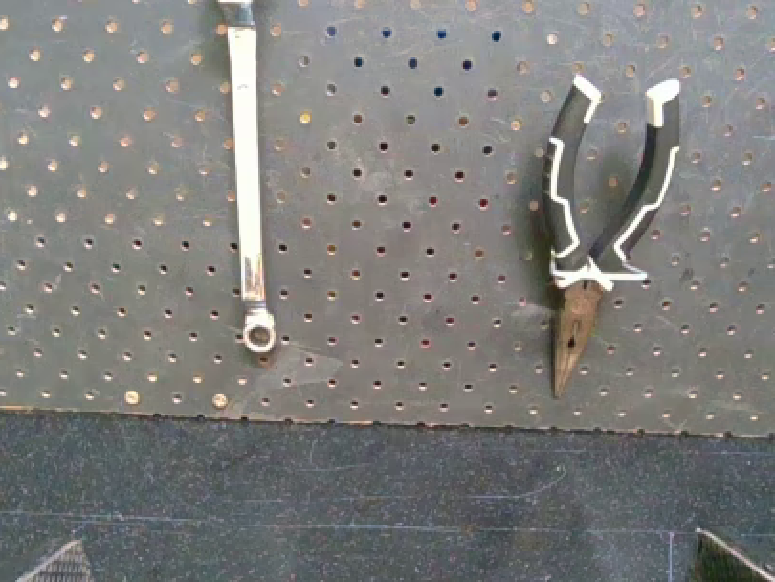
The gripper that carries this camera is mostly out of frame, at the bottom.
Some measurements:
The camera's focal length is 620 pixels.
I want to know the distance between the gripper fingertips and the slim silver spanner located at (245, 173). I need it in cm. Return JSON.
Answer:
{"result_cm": 25.4}
